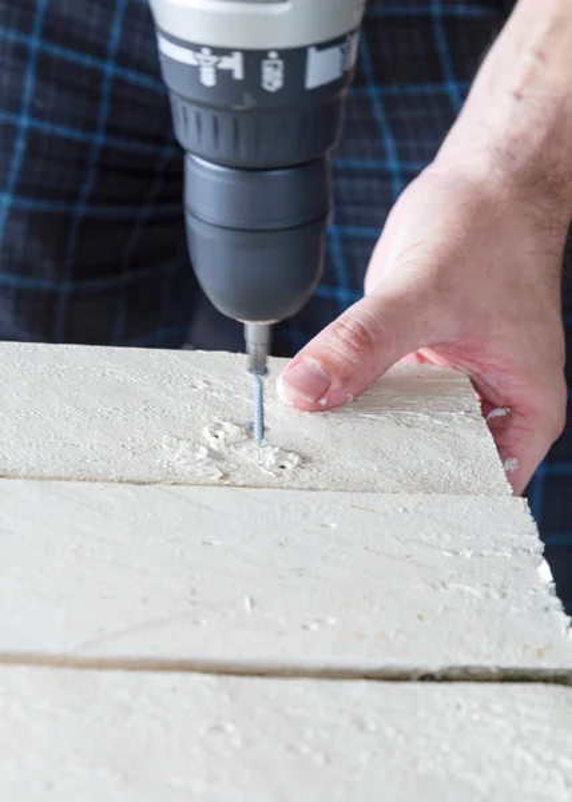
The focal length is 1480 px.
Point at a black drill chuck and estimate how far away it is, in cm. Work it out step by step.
Location: (257, 166)
Opposite edges: (257, 51), (257, 321)
Size in pixels = 321 - 51 = 270 px
Actual size ~ 8.0 cm
Distance from the camera = focal length * actual size / size in pixels = 1480 * 8.0 / 270 = 43.9 cm
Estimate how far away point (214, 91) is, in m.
0.425
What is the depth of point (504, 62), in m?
0.597
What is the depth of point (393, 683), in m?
0.369
